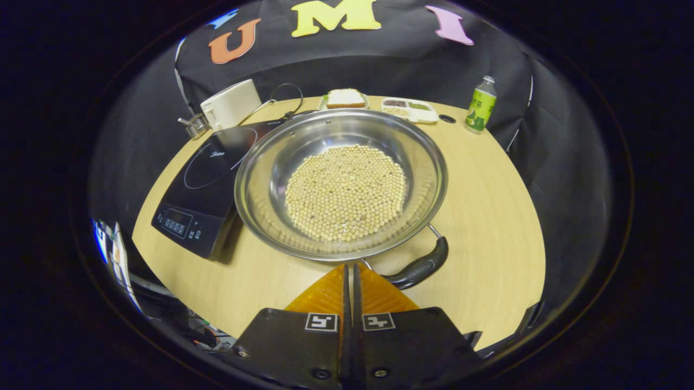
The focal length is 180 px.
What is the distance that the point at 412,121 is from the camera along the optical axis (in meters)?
0.370

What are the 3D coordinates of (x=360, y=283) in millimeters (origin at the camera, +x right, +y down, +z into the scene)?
(9, 67, 111)

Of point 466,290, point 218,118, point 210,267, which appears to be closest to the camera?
point 466,290

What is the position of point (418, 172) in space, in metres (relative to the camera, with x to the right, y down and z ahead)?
(0.097, -0.042, 0.227)

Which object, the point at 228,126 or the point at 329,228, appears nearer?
the point at 329,228

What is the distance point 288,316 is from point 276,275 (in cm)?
15.7

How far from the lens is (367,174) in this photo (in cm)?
26.1

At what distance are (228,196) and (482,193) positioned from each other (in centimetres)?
42.3

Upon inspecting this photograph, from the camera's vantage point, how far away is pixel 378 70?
1.645 ft

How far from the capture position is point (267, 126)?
0.337 meters

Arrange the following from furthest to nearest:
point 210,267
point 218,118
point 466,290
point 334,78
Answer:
point 334,78 > point 218,118 > point 210,267 > point 466,290

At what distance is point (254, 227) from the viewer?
0.162 m

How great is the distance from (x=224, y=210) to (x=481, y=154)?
51.6 cm

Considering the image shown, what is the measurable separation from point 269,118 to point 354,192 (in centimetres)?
45.9

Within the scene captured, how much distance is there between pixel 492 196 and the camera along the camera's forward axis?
0.240m

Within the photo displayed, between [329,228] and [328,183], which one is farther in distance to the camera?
[328,183]

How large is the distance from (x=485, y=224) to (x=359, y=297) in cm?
24.4

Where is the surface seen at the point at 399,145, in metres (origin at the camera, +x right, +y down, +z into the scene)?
(0.081, -0.095, 0.256)

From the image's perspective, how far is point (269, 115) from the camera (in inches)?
19.58

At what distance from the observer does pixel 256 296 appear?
176 millimetres

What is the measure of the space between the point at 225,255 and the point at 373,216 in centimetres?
23.7

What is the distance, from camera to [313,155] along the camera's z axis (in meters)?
0.288

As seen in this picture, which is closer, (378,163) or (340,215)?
(340,215)
